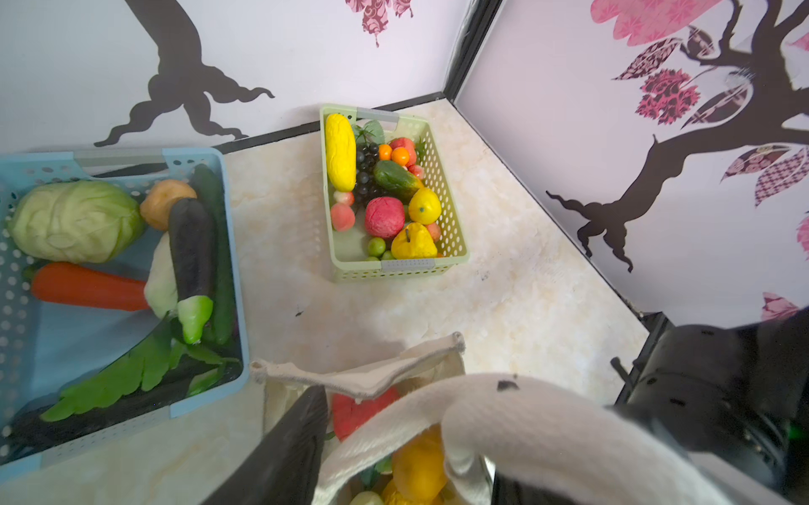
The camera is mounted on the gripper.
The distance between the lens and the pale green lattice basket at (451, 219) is 18.7 inches.
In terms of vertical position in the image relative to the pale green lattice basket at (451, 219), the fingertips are further down.
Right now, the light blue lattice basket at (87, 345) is 16.4 inches from the gripper tips.
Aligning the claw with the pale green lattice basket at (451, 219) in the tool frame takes 3.0 inches right and 3.8 inches down.
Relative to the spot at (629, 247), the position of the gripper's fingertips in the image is lower.
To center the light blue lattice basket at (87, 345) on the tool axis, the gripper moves 13.8 inches left and 5.9 inches down.
